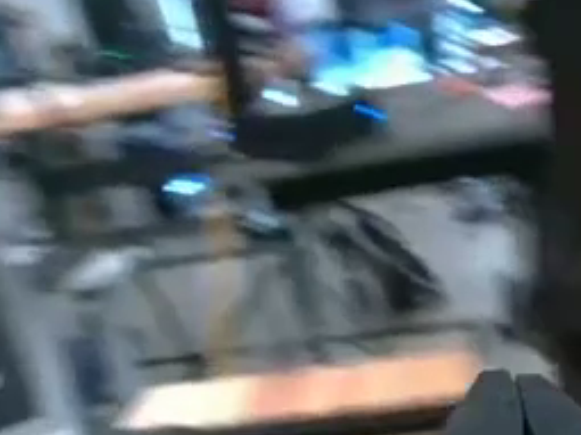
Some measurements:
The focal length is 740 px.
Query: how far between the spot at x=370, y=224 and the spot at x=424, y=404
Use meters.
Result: 2.696 m
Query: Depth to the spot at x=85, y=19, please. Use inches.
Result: 153.5 in
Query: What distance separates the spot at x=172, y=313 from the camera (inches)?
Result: 120.6 in
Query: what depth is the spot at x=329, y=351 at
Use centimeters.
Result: 257.0 cm
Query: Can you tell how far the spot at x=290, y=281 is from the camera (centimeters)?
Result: 303.2 cm
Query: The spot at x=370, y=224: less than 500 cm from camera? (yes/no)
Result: yes
